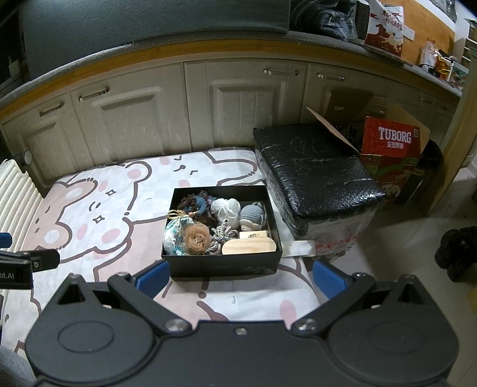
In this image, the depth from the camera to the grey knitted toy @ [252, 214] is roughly 16 inches.
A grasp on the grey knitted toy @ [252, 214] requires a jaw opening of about 2 inches.
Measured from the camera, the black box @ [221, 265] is 13 inches away.
